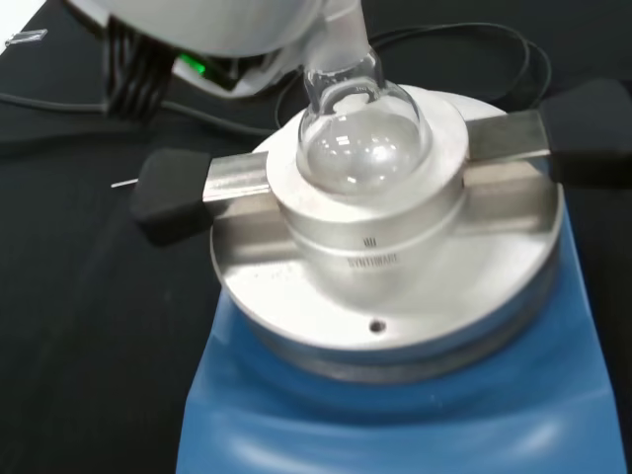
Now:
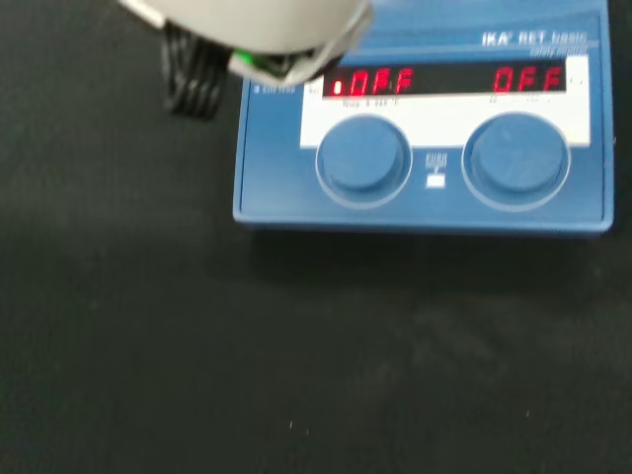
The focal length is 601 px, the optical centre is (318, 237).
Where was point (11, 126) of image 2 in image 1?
out of view
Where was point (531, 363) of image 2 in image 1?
out of view
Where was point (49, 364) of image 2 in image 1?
out of view
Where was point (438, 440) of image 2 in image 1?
out of view
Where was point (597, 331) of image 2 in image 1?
out of view
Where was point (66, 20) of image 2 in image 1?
out of view
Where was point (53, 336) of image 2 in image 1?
out of view
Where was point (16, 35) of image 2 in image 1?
out of view
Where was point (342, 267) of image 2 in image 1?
out of view
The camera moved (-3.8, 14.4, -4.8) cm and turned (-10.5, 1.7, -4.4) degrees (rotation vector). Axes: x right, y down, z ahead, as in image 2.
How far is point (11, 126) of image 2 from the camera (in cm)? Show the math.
In image 1: out of view, so can't triangulate
Depth ≈ 32.9 cm
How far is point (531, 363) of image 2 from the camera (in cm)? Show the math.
In image 1: out of view, so can't triangulate
Depth ≈ 23.9 cm
